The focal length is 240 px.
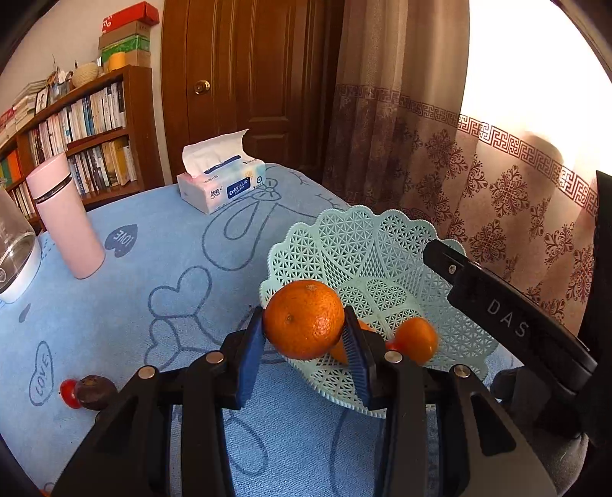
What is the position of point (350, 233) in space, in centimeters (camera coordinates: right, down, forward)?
(5.2, -2.1, 26.1)

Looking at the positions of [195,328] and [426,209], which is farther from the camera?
[426,209]

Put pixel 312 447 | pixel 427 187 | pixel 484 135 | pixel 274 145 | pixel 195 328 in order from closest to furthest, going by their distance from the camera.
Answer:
pixel 312 447 → pixel 195 328 → pixel 484 135 → pixel 427 187 → pixel 274 145

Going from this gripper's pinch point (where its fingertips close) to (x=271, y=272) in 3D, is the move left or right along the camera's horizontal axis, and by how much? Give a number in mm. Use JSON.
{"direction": "left", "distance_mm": 26}

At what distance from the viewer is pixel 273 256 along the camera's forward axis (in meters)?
0.198

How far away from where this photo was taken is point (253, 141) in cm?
103.8

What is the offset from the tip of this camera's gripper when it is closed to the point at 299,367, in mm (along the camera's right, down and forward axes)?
(-2, 37, 3)

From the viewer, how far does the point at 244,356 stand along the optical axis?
8.0cm

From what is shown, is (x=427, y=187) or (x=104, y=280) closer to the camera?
(x=104, y=280)

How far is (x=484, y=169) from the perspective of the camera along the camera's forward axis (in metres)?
0.408

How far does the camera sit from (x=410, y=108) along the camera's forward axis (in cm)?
65.2

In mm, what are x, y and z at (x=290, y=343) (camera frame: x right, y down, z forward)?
(-6, 41, 100)

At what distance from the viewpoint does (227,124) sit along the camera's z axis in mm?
948

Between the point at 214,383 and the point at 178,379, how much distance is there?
1.7cm

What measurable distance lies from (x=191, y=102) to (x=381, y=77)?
82.1 cm

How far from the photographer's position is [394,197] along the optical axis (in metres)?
0.851

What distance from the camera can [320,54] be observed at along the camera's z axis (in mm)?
816

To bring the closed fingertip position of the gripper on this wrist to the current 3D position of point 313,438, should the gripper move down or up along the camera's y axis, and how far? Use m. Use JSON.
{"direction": "down", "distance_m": 0.101}

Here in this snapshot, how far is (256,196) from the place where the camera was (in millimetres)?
377

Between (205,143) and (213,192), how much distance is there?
0.079 m

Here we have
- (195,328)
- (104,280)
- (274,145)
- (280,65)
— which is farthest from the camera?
(274,145)

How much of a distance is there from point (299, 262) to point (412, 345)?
12.9 centimetres

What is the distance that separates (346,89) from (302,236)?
793 mm

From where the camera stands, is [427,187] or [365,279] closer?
[365,279]

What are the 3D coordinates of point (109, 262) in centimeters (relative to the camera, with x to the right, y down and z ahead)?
(-26.5, 1.4, 24.1)

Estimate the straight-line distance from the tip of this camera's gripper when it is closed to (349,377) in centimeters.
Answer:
7.6

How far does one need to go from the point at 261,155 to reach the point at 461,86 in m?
0.934
